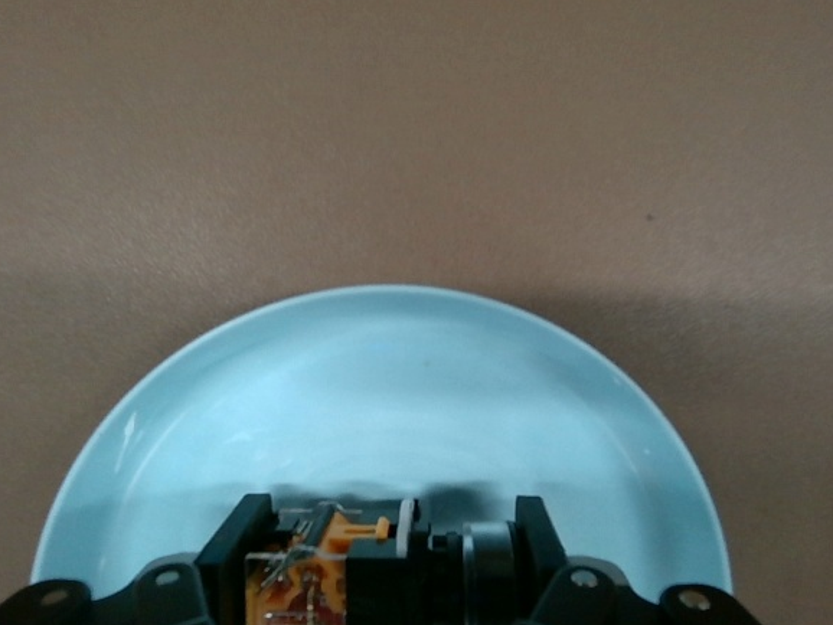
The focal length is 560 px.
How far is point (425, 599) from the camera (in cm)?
12.9
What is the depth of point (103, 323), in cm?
15.9
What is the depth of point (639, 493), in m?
0.16
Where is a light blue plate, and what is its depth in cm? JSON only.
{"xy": [443, 396], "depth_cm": 15.8}
